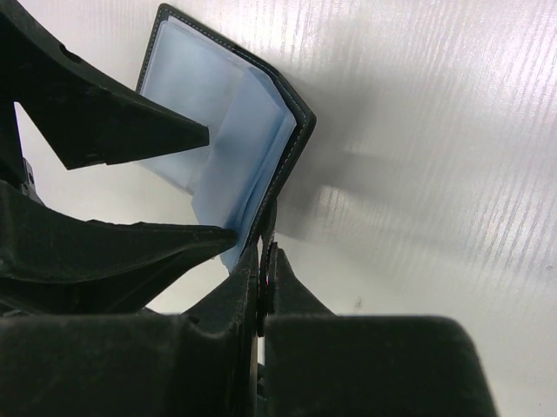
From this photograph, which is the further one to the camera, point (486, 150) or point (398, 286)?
point (398, 286)

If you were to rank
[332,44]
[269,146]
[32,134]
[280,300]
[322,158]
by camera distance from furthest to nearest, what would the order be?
1. [32,134]
2. [322,158]
3. [332,44]
4. [269,146]
5. [280,300]

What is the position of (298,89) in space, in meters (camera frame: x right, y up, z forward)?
(0.010, 0.068, 0.191)

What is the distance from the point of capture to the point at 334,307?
0.735 ft

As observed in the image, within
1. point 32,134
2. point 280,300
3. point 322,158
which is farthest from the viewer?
point 32,134

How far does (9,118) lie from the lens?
132 millimetres

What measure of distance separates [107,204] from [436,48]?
0.864 feet

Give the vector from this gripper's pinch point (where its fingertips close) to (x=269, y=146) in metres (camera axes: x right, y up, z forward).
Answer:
(0.001, 0.048, 0.002)

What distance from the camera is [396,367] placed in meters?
0.031

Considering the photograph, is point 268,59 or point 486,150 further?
point 268,59

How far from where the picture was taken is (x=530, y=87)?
0.487 feet

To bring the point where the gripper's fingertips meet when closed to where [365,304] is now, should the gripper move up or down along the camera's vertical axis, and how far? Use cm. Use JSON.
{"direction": "down", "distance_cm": 3.9}

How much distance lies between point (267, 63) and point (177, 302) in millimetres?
203

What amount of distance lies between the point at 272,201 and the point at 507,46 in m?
0.124

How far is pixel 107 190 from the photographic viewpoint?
11.06 inches

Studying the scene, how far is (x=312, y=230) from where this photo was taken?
213mm

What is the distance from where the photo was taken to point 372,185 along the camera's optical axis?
0.190 metres

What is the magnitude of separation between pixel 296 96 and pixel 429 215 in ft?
0.310

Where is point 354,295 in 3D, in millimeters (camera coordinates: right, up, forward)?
(47, -54, 215)

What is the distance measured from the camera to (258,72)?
186 mm

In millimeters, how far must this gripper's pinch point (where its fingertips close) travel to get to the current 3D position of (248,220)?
23

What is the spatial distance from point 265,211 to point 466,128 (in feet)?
0.345

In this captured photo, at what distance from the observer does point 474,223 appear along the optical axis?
0.174m

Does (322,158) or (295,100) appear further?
(322,158)

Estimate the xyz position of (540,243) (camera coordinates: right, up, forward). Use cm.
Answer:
(12.7, -1.6, 16.4)

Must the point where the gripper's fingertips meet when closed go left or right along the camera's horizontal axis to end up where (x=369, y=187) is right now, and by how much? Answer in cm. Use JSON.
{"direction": "right", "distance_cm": 5.6}
